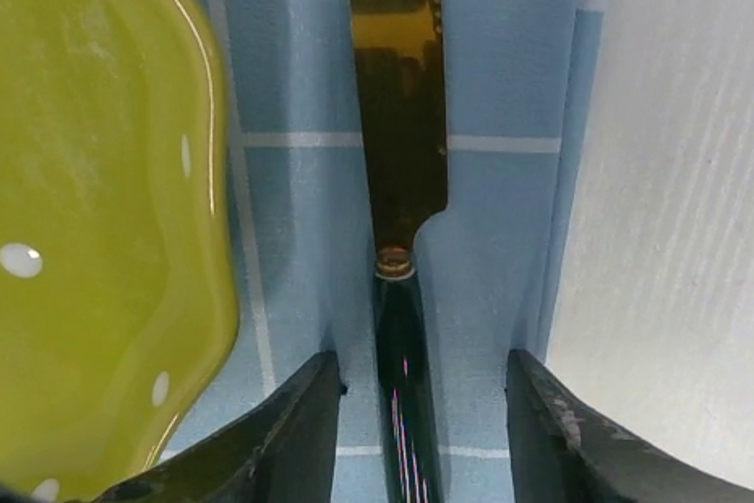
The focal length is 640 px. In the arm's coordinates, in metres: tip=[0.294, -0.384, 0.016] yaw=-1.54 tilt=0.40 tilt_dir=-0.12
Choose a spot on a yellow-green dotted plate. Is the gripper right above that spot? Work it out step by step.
Yellow-green dotted plate: pixel (68, 307)
Where the gripper would land: (419, 364)
Offset right in the image ≈ -0.071 m
Offset up in the image ≈ 0.022 m
Image right, in the arm's axes = (cos(yaw), sin(yaw)) = (cos(-1.54), sin(-1.54)) = (0.031, -1.000)
Image up, in the arm's axes = (-sin(yaw), cos(yaw)) = (1.000, 0.031)
Move = offset right × image right + offset up × image up = -0.071 × (0.031, -1.000) + 0.022 × (1.000, 0.031) = (0.020, 0.072) m
Goal = tip + move = (0.294, -0.384) + (0.020, 0.072) = (0.314, -0.312) m
Distance to move = √(0.020² + 0.072²) = 0.075 m
Lined up (within 0.02 m)? 0.075 ≥ 0.02, so no
